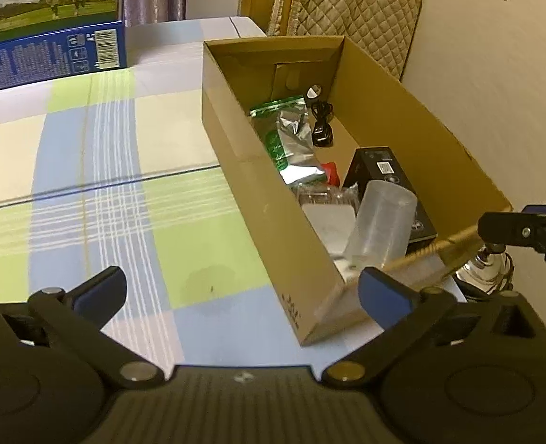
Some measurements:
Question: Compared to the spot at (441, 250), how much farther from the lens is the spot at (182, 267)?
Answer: 9.7 cm

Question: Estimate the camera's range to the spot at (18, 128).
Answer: 41.5 cm

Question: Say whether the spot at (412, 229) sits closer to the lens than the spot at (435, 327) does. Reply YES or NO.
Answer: NO

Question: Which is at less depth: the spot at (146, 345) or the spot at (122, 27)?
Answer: the spot at (146, 345)

